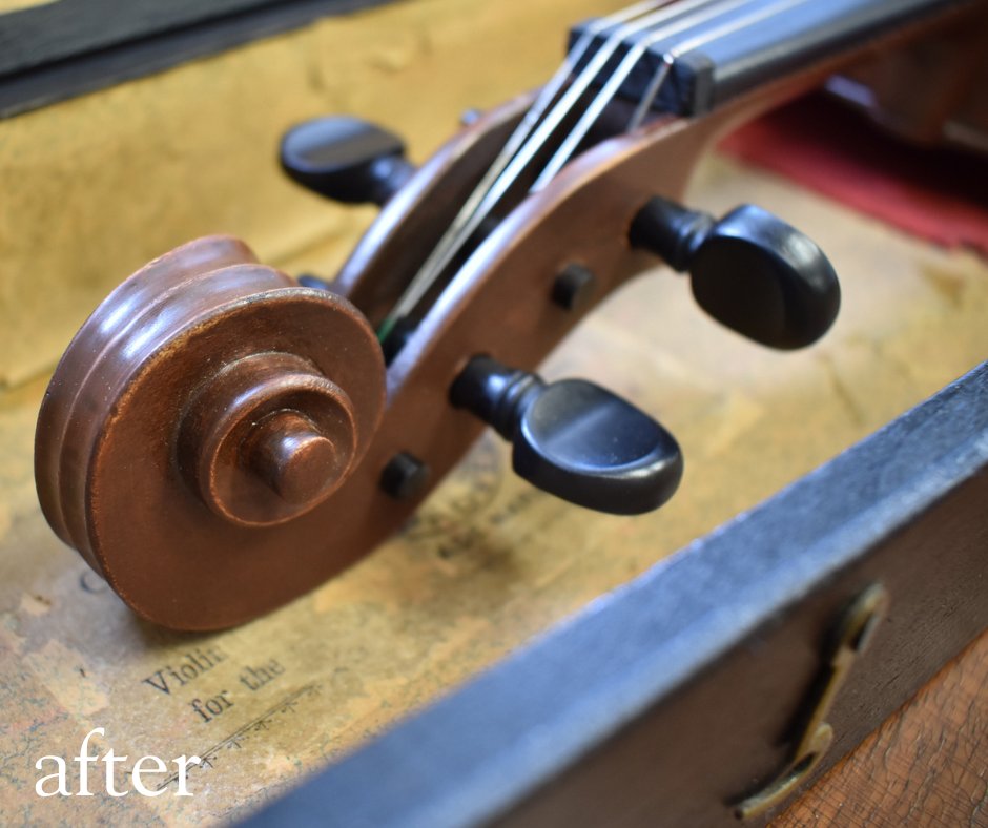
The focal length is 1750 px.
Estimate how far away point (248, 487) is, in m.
0.24
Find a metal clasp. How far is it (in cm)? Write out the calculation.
Position in the image: (823, 701)
Endpoints: (745, 819), (880, 585)
Size in the image = √((880 - 745)² + (819 - 585)²) = 270 px
Real size ≈ 3.4 cm
Distance from the camera = focal length · real size / size in the image = 1750 · 3.4 / 270 = 22.0 cm
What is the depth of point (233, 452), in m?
0.24
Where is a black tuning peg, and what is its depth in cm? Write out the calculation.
Position in the image: (574, 438)
Endpoints: (458, 377), (675, 489)
Size in the image = √((675 - 458)² + (489 - 377)²) = 244 px
Real size ≈ 3.5 cm
Distance from the camera = focal length · real size / size in the image = 1750 · 3.5 / 244 = 25.1 cm
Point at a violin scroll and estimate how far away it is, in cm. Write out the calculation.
Position in the image: (205, 429)
Endpoints: (123, 596), (281, 274)
Size in the image = √((281 - 123)² + (596 - 274)²) = 359 px
Real size ≈ 4.9 cm
Distance from the camera = focal length · real size / size in the image = 1750 · 4.9 / 359 = 23.9 cm
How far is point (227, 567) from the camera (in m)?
0.26
